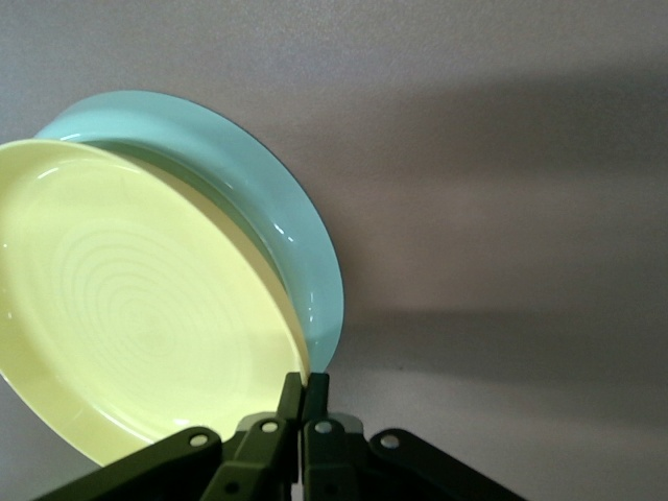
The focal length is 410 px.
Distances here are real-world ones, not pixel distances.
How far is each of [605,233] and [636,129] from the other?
0.036m

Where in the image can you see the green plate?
[282,230]

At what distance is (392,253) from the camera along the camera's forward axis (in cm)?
16.9

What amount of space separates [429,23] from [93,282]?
0.179m

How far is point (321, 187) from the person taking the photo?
166mm

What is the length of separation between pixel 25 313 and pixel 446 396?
0.707ft

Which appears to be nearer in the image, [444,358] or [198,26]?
[198,26]

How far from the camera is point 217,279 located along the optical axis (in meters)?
0.163

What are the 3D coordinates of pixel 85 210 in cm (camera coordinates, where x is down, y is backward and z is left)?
(-1.8, -16.8, 10.5)

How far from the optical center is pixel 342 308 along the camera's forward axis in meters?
0.184

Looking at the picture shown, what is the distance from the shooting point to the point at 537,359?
173mm

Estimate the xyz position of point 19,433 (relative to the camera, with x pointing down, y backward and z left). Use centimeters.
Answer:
(14.5, -32.0, 25.3)

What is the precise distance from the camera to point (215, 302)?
0.170 metres

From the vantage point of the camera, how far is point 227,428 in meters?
0.193

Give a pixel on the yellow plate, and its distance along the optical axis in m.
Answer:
[137,324], 0.191 m

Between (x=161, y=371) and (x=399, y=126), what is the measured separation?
0.161 metres

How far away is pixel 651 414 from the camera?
169 mm

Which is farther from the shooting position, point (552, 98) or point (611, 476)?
point (611, 476)

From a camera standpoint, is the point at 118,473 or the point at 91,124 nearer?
the point at 118,473
